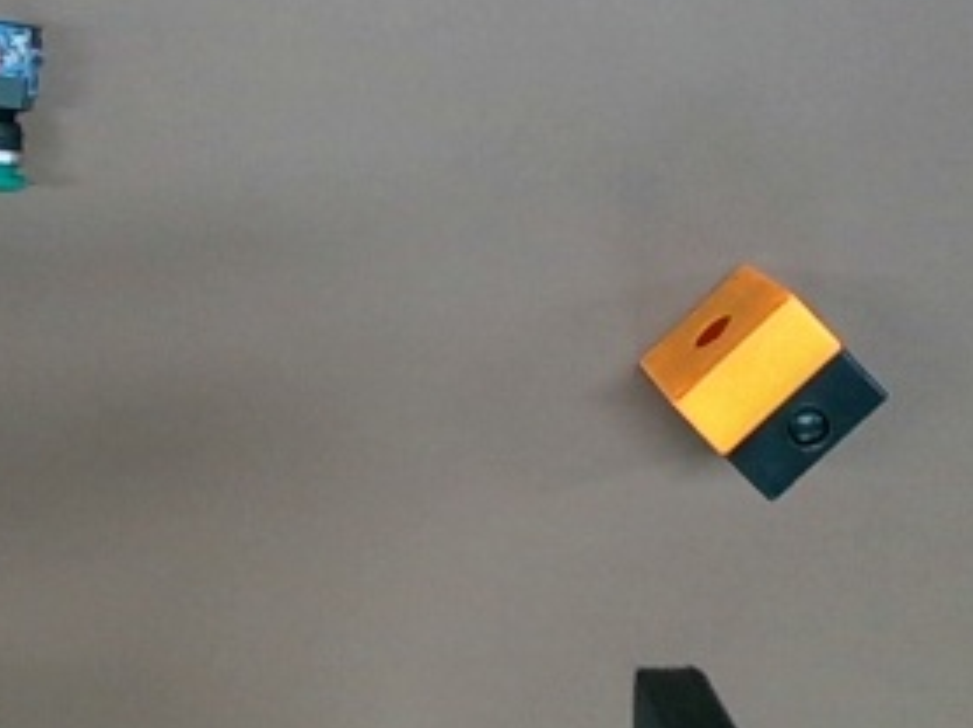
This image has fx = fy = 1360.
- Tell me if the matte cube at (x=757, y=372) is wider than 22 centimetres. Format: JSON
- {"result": false}
